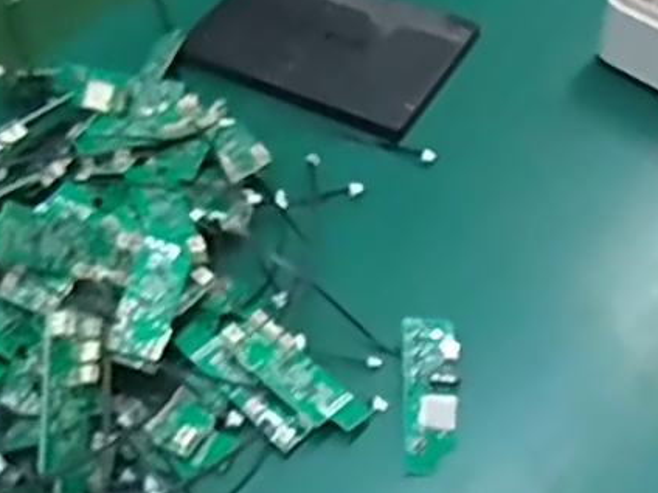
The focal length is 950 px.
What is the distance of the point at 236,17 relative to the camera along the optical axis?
1.835 ft

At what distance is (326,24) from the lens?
552 mm

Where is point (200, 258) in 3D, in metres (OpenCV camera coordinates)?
(-0.058, 0.005, 0.427)

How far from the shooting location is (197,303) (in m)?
0.428

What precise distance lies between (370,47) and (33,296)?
0.249 meters

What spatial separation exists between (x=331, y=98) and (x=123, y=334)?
189mm

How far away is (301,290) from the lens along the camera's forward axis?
0.422 m

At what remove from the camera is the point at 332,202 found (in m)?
0.475

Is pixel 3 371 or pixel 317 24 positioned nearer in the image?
pixel 3 371

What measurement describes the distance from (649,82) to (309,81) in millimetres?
184

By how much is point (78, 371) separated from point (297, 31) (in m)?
0.260

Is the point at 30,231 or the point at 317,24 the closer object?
the point at 30,231

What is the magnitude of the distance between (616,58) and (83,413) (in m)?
0.334

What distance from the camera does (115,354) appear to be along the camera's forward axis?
382 millimetres

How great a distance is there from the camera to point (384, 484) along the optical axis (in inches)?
15.16

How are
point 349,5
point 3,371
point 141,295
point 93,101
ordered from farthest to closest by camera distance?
point 349,5, point 93,101, point 141,295, point 3,371

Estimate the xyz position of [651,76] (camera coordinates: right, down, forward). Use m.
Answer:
(0.173, -0.091, 0.503)

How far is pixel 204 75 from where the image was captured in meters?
0.538

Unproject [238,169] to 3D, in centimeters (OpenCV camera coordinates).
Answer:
(-4.4, -3.7, 46.3)

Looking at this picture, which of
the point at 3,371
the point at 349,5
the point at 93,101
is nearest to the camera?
the point at 3,371

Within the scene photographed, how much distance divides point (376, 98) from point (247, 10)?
0.111 meters

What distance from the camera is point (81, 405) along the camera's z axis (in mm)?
372
